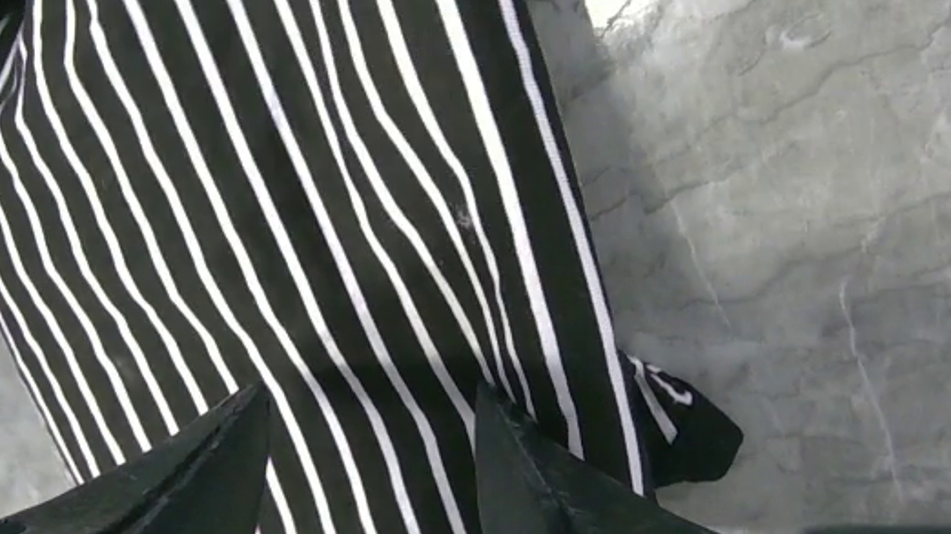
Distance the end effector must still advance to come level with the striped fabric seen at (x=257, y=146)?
2.0 inches.

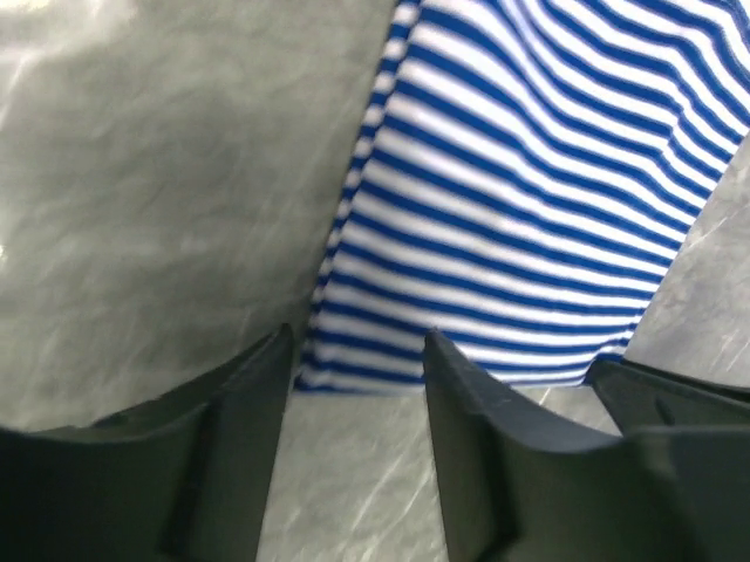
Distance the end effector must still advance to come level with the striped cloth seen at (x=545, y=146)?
2.4 inches.

